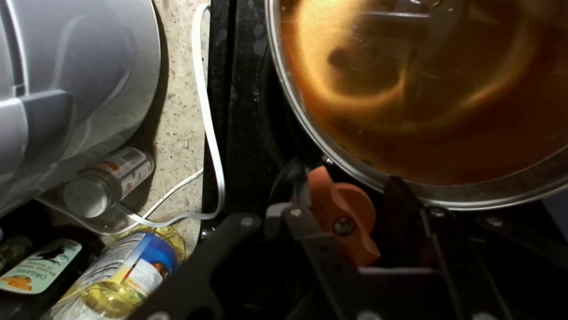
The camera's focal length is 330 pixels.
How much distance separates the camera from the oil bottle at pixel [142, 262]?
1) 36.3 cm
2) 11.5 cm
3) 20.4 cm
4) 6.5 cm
1
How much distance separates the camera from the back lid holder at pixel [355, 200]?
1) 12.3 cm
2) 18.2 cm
2
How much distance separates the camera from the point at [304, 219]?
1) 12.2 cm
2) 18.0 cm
1
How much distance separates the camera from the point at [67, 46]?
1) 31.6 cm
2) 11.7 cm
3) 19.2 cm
3
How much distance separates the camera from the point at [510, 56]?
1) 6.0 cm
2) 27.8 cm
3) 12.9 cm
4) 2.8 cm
2
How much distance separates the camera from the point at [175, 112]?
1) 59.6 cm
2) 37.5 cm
2
